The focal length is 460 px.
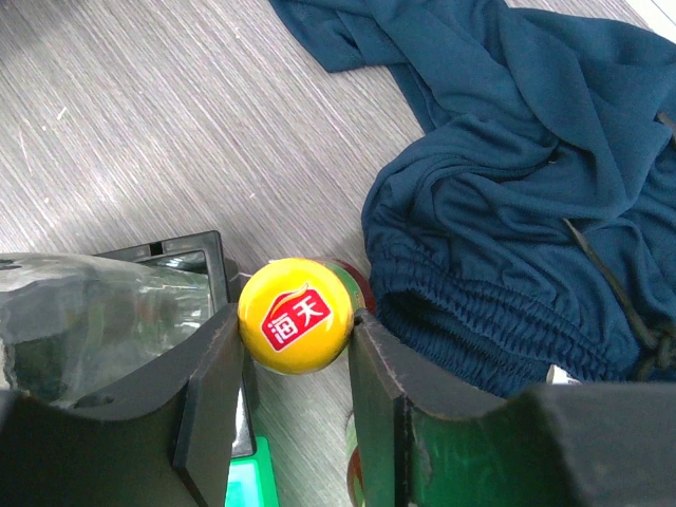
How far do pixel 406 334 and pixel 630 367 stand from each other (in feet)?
0.43

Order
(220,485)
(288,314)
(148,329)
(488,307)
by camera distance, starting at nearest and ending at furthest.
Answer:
(220,485) < (288,314) < (148,329) < (488,307)

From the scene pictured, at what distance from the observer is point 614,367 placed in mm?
275

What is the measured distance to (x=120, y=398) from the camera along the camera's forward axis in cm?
7.2

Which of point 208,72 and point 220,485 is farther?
point 208,72

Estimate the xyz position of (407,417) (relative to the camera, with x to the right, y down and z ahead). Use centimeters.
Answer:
(1.0, 2.3, 6.5)

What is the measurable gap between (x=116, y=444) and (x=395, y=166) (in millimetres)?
274

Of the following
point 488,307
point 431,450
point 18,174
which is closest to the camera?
point 431,450

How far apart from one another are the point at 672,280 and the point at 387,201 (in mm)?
178

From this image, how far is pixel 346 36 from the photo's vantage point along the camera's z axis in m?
0.32

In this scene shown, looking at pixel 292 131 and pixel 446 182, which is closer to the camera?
pixel 446 182

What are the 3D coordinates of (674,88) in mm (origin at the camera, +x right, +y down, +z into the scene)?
(189, -93, 273)

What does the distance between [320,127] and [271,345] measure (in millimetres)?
233

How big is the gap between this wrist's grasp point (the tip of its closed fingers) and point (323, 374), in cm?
17.3

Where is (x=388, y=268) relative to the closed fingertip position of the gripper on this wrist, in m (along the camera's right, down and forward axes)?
(0.043, -0.011, 0.123)

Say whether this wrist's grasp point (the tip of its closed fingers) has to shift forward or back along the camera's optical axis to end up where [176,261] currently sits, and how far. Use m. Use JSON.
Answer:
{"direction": "forward", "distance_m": 0.093}

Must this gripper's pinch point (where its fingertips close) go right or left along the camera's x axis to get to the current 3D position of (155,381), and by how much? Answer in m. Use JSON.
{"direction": "left", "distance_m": 0.019}

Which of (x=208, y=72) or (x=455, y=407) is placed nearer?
(x=455, y=407)

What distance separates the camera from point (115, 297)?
146 mm

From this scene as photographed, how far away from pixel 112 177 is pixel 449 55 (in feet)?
0.81

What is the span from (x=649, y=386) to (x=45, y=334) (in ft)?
0.43

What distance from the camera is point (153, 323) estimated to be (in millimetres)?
179

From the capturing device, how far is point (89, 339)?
131mm

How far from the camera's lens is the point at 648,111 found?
10.27 inches

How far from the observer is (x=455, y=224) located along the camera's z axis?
0.928ft

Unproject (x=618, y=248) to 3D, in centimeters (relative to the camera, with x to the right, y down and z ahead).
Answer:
(16.7, -0.3, 28.5)

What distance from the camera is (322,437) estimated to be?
0.31 metres
